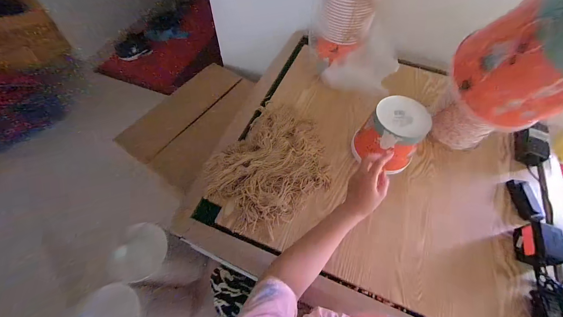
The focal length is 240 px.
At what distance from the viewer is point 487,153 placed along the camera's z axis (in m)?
0.694

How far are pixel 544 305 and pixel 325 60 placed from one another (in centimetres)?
80.1

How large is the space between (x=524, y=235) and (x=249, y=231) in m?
0.633

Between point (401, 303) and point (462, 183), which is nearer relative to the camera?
point (401, 303)

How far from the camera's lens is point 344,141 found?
71.7 centimetres

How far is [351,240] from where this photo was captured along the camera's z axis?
1.860 feet

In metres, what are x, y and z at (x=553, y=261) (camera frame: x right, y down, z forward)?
(0.565, 0.214, 0.497)

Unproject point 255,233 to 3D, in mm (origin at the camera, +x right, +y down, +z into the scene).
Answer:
(-61, 178, 569)

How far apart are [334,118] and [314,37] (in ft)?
0.927

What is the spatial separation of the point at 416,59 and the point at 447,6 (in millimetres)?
157

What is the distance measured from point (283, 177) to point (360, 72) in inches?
18.22

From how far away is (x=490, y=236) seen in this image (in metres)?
0.582

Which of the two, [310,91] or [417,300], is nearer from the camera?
[417,300]

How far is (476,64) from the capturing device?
1.047 ft

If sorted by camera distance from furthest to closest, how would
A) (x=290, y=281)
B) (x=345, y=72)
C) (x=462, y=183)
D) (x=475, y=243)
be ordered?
1. (x=345, y=72)
2. (x=462, y=183)
3. (x=475, y=243)
4. (x=290, y=281)

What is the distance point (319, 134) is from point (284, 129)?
11.4 centimetres

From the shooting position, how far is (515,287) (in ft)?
1.711

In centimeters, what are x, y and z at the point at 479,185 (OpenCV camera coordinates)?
(54.1, 7.5, 65.4)

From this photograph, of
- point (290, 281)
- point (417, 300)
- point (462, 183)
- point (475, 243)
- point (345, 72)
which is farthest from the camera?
point (345, 72)

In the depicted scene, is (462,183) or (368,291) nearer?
(368,291)

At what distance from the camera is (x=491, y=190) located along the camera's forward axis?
647 millimetres

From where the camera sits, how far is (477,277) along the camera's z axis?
21.02 inches

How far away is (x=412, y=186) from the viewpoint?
25.25 inches
